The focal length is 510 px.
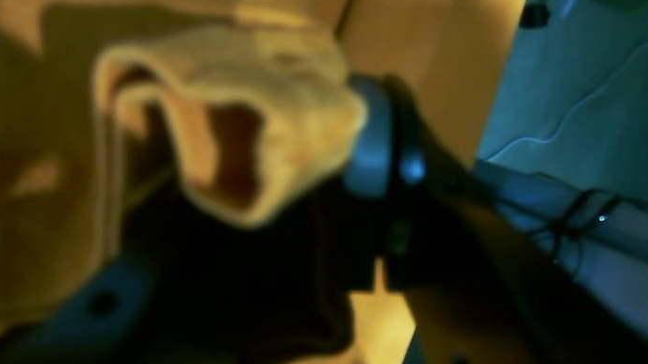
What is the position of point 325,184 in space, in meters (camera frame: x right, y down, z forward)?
(0.000, 0.000, 0.092)

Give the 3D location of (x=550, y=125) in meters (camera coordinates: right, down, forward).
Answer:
(0.623, -0.156, 1.367)

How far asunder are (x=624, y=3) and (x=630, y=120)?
1.174ft

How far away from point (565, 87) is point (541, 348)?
1470mm

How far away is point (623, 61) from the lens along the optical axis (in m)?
1.423

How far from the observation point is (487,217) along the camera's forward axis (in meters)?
0.079

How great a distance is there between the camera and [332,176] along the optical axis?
9.2 centimetres

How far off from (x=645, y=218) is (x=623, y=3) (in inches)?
57.33

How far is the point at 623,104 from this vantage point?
147.4 cm

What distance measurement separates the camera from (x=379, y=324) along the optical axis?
0.184 m

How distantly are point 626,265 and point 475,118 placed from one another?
0.295 feet

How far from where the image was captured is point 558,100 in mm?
1356

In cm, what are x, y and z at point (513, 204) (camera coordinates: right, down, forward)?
(8.7, 1.0, 23.3)

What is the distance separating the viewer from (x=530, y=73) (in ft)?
4.228

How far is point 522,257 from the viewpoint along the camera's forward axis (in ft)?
0.233

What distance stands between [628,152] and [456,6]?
5.411 ft

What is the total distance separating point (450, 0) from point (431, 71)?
0.024 meters

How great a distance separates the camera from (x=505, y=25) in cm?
17.7
